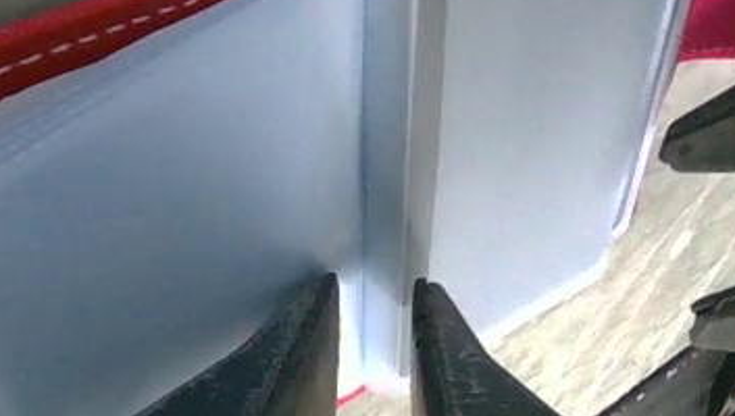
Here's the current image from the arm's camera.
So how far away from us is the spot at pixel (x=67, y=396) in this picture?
about 0.106 m
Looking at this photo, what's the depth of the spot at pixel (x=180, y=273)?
about 0.112 m
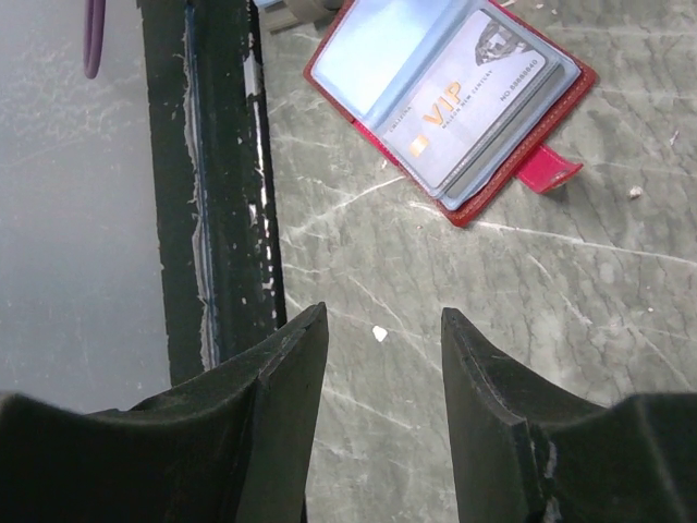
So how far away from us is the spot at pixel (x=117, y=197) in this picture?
about 0.440 m
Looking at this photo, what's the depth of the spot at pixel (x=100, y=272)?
about 0.453 m
